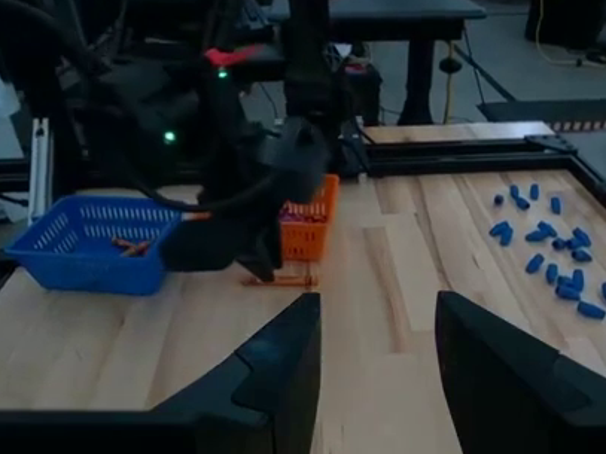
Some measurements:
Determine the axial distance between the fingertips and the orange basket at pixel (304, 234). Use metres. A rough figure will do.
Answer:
0.39
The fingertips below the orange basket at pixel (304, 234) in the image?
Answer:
yes
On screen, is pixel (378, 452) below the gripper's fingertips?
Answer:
yes
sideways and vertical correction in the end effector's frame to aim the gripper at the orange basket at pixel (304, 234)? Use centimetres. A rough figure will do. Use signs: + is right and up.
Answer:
-4, -13
